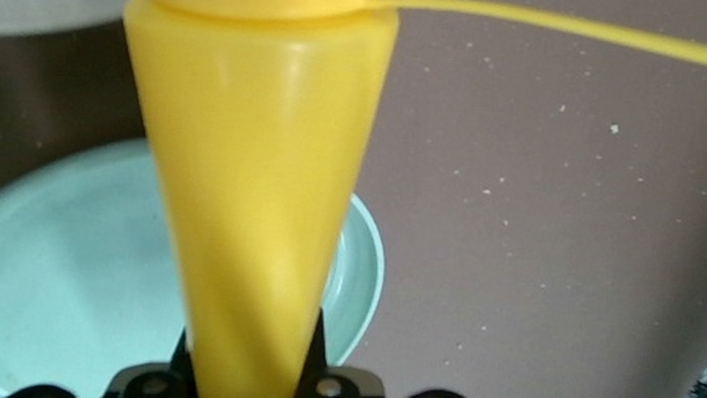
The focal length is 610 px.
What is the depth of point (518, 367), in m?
0.453
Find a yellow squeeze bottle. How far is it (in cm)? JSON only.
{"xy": [259, 46], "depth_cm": 9.5}
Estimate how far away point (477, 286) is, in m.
0.371
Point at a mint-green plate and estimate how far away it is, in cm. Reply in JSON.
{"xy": [49, 286], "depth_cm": 24.5}
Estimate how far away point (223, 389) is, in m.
0.117
